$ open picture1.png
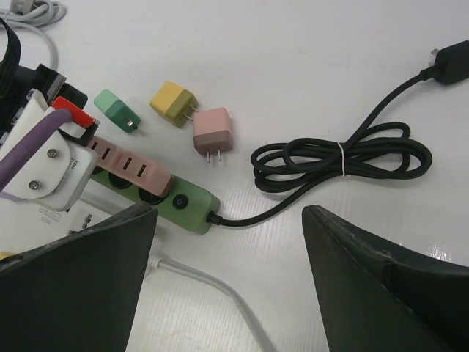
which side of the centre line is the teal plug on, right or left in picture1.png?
Left.
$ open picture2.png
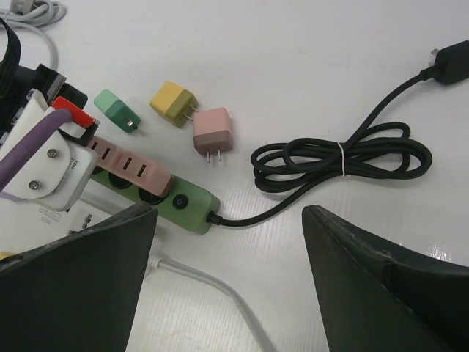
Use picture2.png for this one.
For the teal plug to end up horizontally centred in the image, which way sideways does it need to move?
Right.
